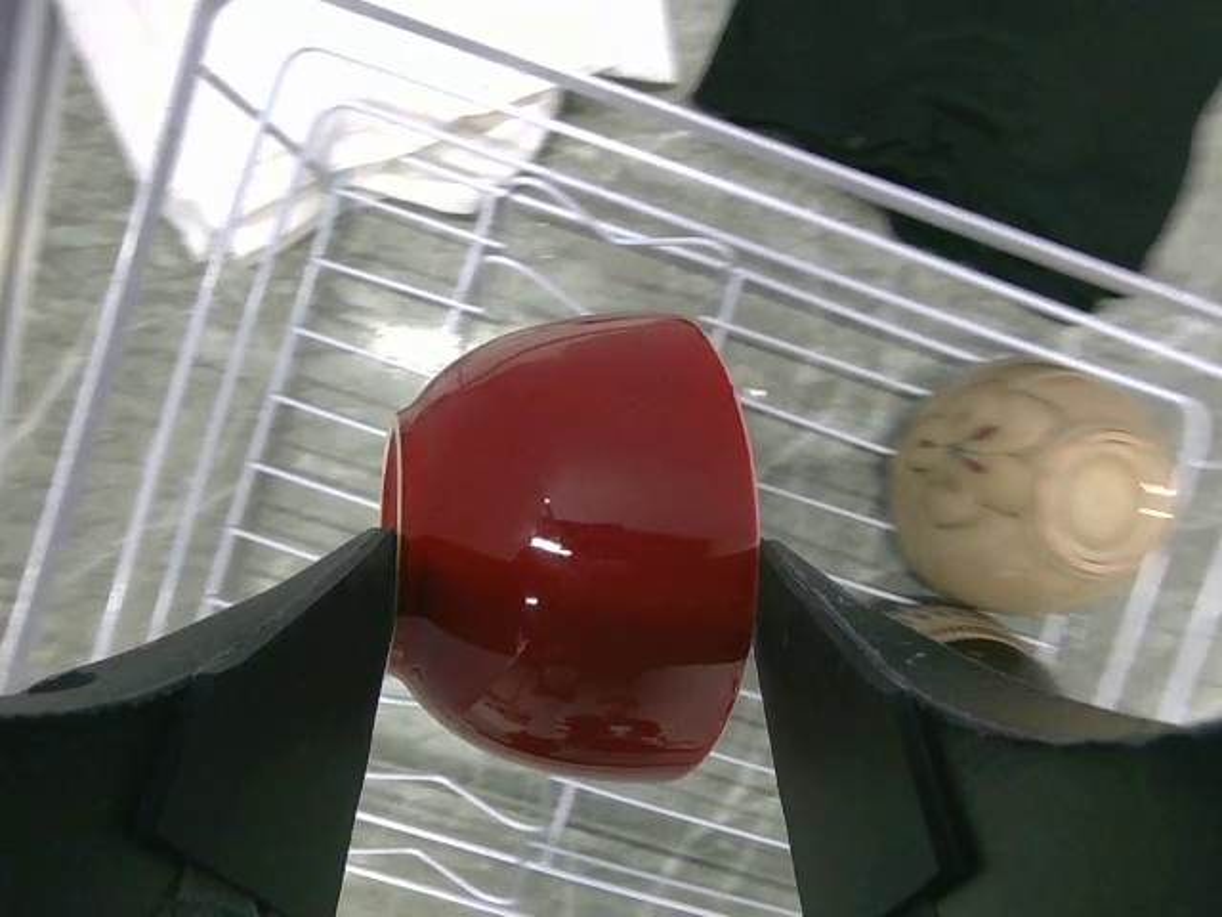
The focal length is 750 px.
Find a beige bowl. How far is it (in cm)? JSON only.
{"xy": [1033, 488], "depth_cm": 27.2}
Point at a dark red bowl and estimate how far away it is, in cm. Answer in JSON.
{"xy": [569, 507], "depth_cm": 13.7}
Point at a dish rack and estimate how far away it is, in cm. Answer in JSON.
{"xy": [715, 224], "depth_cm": 33.8}
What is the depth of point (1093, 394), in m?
0.282
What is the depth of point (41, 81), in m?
0.335
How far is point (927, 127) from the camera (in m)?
0.314
